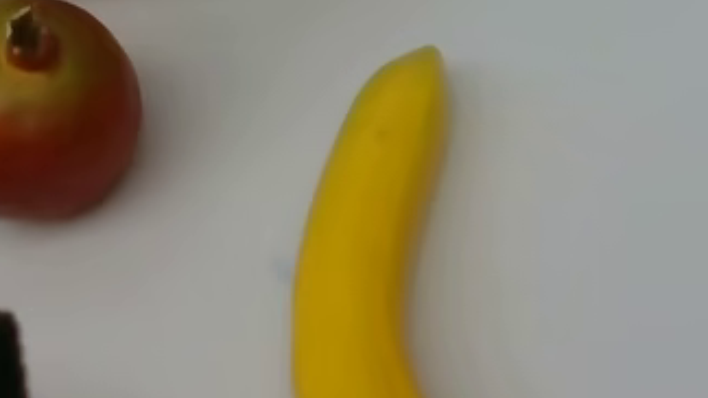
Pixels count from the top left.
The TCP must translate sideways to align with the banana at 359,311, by 1.6 inches left.
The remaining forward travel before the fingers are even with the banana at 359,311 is 9.2 inches.
